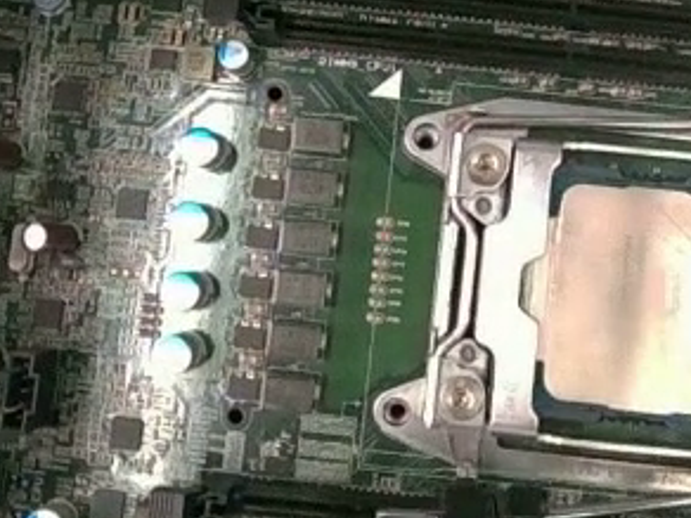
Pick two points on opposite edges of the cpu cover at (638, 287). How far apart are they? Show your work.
Actual span ≈ 7.4 cm
Endpoints: (625, 487), (649, 119)
Span in pixels = sqrt((649 - 625)^2 + (487 - 119)^2) = 369 px
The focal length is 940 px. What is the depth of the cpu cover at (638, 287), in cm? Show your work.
Distance from the camera = focal length * actual span / span in pixels = 940 * 7.4 / 369 = 18.9 cm
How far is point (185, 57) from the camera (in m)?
0.19
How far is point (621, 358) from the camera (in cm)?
18.2
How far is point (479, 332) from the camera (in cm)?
18.4
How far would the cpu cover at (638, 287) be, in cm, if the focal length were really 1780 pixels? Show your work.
Distance from the camera = focal length * actual span / span in pixels = 1780 * 7.4 / 369 = 35.7 cm
